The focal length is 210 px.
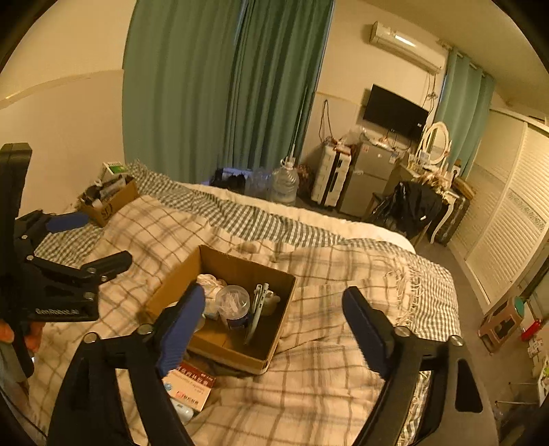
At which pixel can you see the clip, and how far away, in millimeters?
(259, 309), 366 millimeters

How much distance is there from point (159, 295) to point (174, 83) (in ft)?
4.570

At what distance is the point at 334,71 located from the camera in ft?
5.572

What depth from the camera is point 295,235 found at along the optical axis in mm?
634

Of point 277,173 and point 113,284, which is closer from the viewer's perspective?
point 113,284

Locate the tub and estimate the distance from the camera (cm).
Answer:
(235, 305), 36.2 cm

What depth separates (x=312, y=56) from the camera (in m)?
1.667

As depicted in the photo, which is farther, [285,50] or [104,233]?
[285,50]

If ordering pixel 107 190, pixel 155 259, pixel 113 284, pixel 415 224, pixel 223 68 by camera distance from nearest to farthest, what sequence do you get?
pixel 113 284, pixel 155 259, pixel 107 190, pixel 415 224, pixel 223 68

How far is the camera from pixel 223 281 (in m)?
0.460

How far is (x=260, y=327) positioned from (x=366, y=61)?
8.147 feet

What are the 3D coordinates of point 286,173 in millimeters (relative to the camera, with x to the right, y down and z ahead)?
(105, -495, 1819)

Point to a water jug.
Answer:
(285, 182)

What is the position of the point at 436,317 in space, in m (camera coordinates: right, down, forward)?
(0.475, 0.256, 0.446)

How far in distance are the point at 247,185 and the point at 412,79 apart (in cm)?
222.4

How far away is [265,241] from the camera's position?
1.927 feet

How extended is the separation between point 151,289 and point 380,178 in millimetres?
2124

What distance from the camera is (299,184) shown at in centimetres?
212.2

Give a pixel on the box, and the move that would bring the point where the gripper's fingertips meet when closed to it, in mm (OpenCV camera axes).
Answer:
(237,359), offset (-57, 158, 144)

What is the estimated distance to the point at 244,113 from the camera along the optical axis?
2.138 meters

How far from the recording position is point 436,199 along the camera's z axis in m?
1.160
